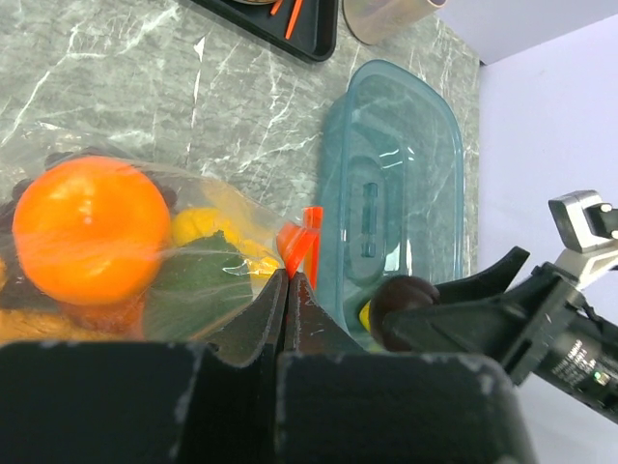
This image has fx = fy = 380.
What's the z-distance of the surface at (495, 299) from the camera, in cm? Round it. Looks like 25 cm.
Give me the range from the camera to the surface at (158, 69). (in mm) The depth is 354 mm.
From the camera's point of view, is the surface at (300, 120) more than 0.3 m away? Yep.
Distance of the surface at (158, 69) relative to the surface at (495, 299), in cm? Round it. They're about 35 cm apart.
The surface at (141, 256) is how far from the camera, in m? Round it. 0.22 m from the camera.
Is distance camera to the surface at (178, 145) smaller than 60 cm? Yep.
